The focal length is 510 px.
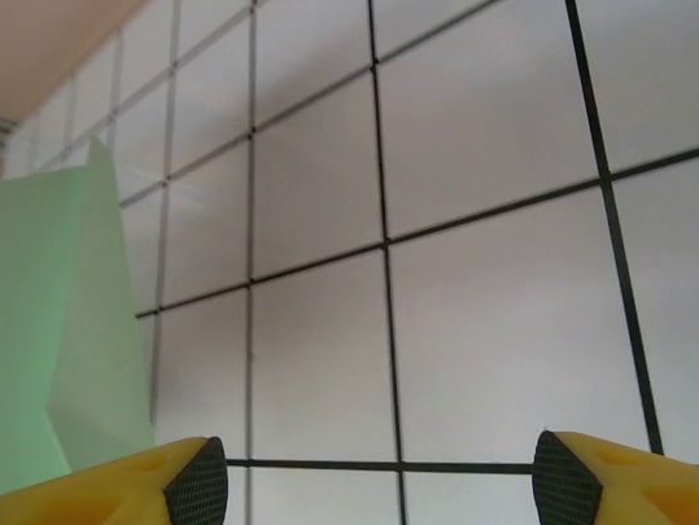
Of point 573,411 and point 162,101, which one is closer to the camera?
point 573,411

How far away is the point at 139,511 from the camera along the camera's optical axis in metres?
0.066

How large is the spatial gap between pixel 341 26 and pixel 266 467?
24.8cm

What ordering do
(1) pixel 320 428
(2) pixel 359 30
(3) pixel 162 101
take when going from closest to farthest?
(1) pixel 320 428 → (2) pixel 359 30 → (3) pixel 162 101

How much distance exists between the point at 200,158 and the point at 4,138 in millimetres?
511

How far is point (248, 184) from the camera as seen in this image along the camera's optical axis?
1.065 ft

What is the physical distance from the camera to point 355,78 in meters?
0.280

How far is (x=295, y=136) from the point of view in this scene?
304 mm

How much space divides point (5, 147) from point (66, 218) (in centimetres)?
66.4

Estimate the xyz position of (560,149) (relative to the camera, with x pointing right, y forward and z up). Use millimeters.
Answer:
(83, 197, 44)

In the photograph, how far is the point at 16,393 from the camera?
0.154m

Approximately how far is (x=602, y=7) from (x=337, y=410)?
0.674 ft

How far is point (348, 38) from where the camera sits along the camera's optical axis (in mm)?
291

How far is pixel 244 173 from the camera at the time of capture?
13.00 inches

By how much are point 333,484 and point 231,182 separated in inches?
7.81

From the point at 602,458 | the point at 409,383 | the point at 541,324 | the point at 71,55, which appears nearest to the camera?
the point at 602,458

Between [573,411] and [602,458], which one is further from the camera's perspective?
[573,411]

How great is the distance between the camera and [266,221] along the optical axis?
1.004 feet

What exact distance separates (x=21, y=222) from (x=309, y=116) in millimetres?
168

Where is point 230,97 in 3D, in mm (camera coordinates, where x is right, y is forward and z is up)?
(-82, 359, 114)

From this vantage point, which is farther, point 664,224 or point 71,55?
point 71,55

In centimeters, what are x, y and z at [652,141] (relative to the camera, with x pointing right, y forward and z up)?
(10.7, 17.6, 4.2)

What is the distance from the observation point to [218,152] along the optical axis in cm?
35.5
